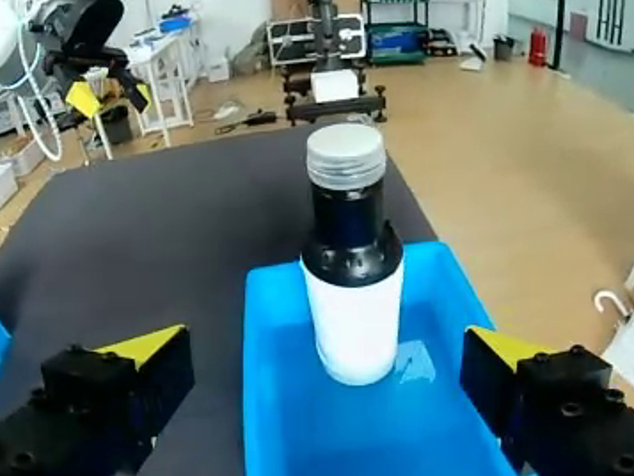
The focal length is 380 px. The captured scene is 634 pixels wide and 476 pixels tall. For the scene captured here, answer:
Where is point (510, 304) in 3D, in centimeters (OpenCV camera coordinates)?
(69.1, 25.5, 121.7)

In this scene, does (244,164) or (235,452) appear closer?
(235,452)

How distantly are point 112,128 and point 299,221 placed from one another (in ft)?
8.596

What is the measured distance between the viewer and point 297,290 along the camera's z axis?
0.325m

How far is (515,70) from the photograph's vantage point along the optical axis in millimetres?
3190

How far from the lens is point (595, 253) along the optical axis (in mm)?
1306

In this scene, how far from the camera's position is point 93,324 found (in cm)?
36.8

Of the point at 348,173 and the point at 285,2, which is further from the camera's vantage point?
the point at 285,2

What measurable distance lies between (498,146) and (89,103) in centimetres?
223.0

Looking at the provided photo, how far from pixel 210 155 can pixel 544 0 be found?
14.681 feet

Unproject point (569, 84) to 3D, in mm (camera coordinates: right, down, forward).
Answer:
(2453, -1459, 2835)

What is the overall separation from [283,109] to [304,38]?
970 mm

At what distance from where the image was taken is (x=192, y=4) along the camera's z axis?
3364mm

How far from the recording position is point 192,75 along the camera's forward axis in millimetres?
3592

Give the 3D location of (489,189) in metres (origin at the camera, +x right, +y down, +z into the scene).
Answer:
(0.873, -0.238, 1.758)

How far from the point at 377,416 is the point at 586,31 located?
4.221 m

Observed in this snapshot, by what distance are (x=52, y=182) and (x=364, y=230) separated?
2.403 ft

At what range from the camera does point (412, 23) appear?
354.9 cm

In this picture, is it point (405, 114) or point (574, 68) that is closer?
point (405, 114)

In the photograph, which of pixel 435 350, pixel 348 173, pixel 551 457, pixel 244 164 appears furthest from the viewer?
pixel 244 164

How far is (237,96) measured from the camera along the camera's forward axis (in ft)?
10.336

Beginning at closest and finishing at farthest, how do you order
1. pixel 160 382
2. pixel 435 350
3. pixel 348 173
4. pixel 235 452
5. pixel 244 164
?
pixel 160 382
pixel 348 173
pixel 235 452
pixel 435 350
pixel 244 164

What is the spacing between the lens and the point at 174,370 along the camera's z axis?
10.1 centimetres
